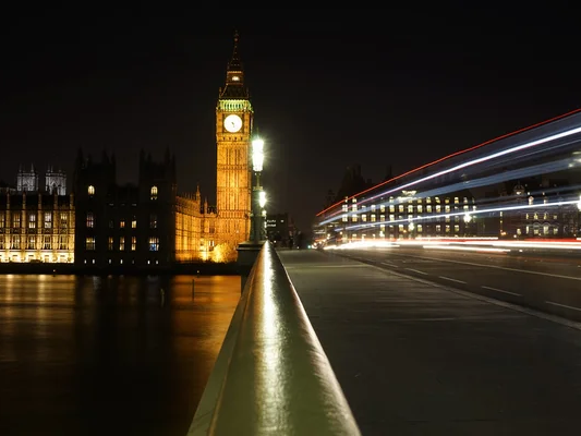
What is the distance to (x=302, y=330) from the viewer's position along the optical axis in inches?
165

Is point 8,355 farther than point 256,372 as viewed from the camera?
Yes

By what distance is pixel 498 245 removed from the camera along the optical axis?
5032 cm

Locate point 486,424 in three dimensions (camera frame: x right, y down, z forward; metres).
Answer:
(1.33, 1.40, 4.67)

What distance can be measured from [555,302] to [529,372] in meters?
8.85

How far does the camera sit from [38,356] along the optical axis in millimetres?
73388

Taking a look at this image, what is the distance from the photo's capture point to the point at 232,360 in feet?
10.9

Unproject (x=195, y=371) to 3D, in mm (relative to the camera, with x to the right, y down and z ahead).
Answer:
(-8831, 14270, 64530)

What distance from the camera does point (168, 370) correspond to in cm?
6514

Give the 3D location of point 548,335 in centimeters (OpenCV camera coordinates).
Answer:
(340, 154, 903)

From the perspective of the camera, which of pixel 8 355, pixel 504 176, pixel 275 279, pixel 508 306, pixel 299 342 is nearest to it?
pixel 299 342

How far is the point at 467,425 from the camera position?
4657mm

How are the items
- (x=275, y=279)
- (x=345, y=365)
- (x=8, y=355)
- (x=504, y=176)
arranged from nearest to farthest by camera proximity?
(x=345, y=365)
(x=275, y=279)
(x=504, y=176)
(x=8, y=355)

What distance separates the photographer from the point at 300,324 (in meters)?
4.53

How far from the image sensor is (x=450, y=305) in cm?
1276

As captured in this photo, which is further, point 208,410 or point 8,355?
point 8,355

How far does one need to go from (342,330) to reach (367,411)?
4550mm

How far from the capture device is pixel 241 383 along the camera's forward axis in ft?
8.66

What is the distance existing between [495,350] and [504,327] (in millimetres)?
2090

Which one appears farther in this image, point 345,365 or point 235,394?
point 345,365

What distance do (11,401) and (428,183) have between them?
1650 inches

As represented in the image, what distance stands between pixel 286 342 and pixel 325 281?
1607cm

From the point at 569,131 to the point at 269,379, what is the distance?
36344 millimetres
